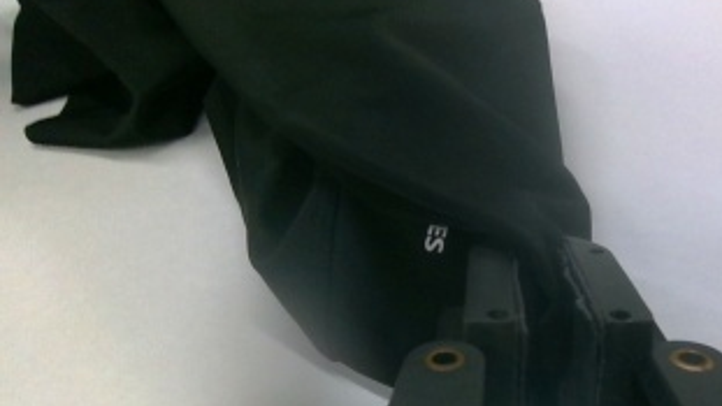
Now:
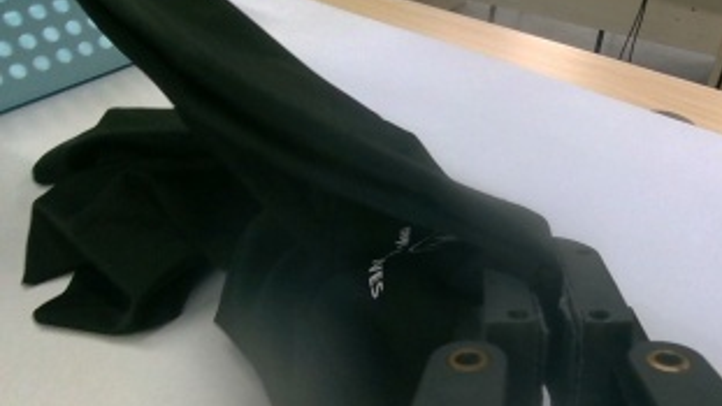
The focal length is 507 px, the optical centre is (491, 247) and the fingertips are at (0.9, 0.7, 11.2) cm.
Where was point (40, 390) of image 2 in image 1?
[39, 205]
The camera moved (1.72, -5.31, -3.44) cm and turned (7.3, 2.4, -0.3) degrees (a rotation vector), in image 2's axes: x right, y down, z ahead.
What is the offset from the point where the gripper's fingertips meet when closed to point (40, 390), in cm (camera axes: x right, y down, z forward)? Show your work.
Same point in image 1: (39, 205)
Lens distortion: small
With the camera's turn undone = (39, 205) rotated by (-7.3, -2.4, 0.3) degrees = (1, 267)
Shift in y = 267 − 390 = -123 px
Pixels from centre = 267 − 247 = 20 px
Depth = (focal length × move down − pixels from centre × move ahead) ÷ shift = (507 × (-5.31) − 20 × (-3.44)) ÷ (-123) = (-2692.17 − (-68.8)) ÷ (-123) = -2623.37 ÷ (-123) = 21.3 cm
Right of the camera ≈ -19.1 cm
Down from the camera ≈ 6.1 cm
Offset = (right, down, depth) − fingertips = (-19.1, 6.1, 21.3) − (0.9, 0.7, 11.2) = (-20.0, 5.4, 10.1) cm
Between the fingers? no
